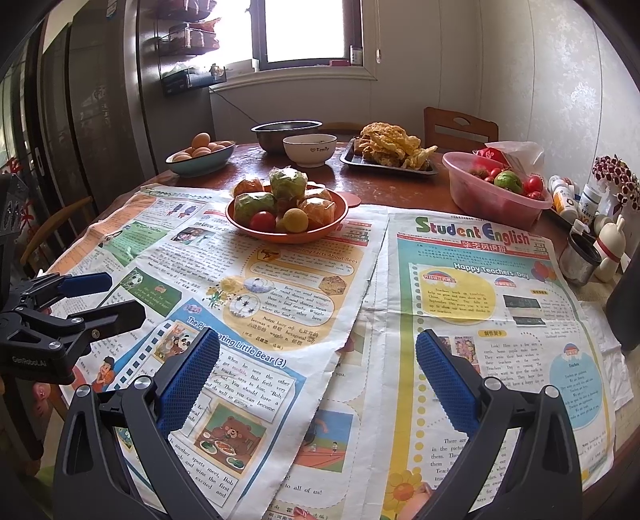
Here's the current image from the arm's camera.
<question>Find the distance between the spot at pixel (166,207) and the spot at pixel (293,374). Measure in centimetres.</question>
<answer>38.5 cm or so.</answer>
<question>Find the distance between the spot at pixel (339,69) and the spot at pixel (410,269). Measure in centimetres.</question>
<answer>124.7 cm or so.</answer>
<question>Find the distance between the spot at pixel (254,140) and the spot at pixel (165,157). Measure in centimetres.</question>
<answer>55.1 cm or so.</answer>
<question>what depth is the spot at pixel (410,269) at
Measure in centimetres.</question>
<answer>Maybe 23.7 cm.</answer>
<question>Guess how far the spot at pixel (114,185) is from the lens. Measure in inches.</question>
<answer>The camera is 30.4 in from the spot at pixel (114,185).</answer>
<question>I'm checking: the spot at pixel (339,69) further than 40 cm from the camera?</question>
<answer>yep</answer>
